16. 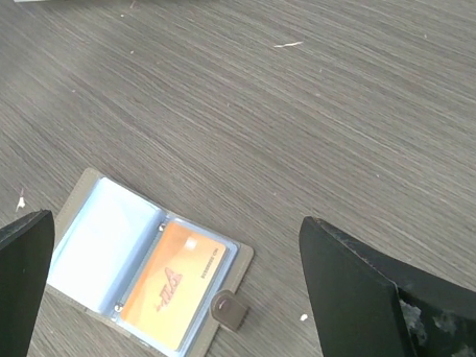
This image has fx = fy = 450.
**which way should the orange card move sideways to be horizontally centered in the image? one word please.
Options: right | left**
right

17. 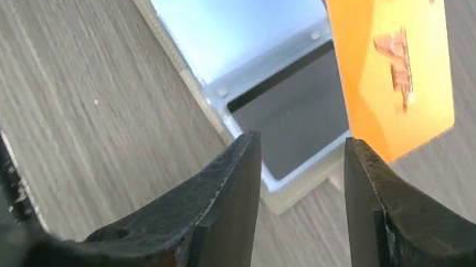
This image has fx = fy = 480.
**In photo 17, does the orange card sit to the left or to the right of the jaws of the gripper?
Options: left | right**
right

